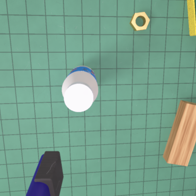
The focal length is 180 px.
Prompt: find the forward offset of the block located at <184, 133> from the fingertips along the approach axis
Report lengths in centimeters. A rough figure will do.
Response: It's 17 cm.

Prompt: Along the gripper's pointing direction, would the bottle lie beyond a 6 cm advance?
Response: Yes

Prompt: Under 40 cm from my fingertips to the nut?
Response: Yes

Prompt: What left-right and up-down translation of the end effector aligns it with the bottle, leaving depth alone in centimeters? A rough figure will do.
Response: Translate 4 cm left and 0 cm up.

